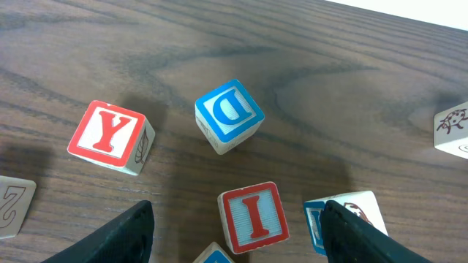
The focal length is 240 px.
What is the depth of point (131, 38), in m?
0.170
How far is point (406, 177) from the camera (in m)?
0.167
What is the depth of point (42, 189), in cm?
13.3
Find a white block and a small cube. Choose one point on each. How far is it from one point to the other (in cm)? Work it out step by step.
White block: pixel (450, 120), depth ≈ 17.2 cm
Small cube: pixel (251, 207), depth ≈ 11.6 cm
Gap across the image ≈ 15.6 cm
Depth gap = 17.2 - 11.6 = 5.6 cm
Total distance = √(gap across the image² + depth gap²) = √(15.6² + 5.6²) = 16.6 cm
